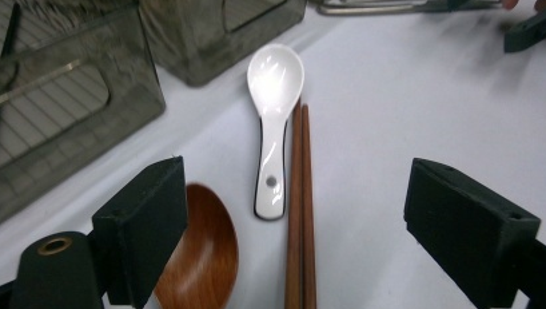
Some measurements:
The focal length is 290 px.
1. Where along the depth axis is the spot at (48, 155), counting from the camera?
Roughly 15.0 centimeters.
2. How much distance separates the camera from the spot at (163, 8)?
I'd estimate 17.9 centimeters.
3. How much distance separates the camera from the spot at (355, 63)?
Depth: 25.7 centimeters.
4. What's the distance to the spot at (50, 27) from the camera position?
Around 25.4 centimeters.
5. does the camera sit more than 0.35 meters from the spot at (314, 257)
nope
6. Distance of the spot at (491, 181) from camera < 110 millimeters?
nope
